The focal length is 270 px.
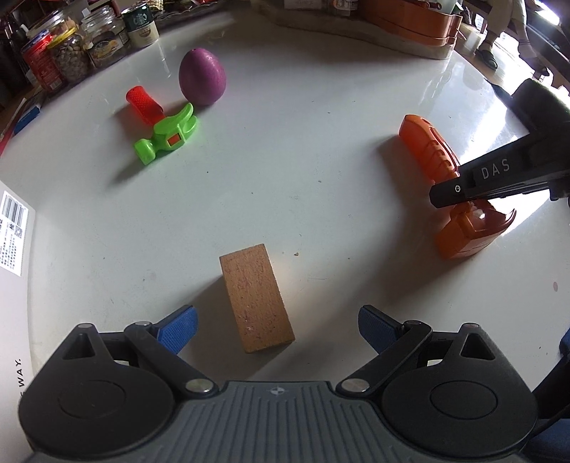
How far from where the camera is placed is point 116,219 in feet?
0.671

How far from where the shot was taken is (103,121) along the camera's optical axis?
0.869ft

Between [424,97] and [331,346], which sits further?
[424,97]

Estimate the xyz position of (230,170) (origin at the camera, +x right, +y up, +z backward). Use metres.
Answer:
(-0.041, 0.065, -0.216)

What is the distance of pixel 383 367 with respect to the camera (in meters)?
0.068

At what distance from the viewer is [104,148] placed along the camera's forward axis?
0.796ft

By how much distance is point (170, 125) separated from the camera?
211 mm

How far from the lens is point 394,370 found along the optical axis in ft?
0.219

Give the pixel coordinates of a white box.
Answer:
[13,256]

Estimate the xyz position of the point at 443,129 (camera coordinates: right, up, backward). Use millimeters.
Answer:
(182, 130, -232)

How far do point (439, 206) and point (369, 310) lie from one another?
0.105 meters

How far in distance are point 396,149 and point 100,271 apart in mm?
284

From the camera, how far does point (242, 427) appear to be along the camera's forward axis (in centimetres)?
4.8

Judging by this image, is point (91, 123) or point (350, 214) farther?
point (91, 123)

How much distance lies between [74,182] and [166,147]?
0.419ft

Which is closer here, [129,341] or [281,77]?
[129,341]

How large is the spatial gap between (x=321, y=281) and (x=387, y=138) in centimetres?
15.5

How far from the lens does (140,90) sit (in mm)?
253

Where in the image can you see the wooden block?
[255, 296]

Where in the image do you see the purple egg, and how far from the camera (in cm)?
[202, 77], 21.0 cm
